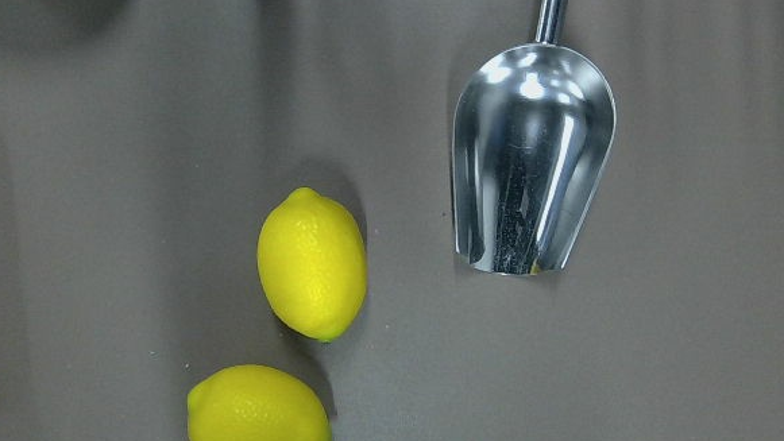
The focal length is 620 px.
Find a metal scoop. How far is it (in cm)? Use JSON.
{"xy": [536, 111], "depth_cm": 37.7}
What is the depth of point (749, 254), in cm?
41.8
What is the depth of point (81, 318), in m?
0.411
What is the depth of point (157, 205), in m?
0.411
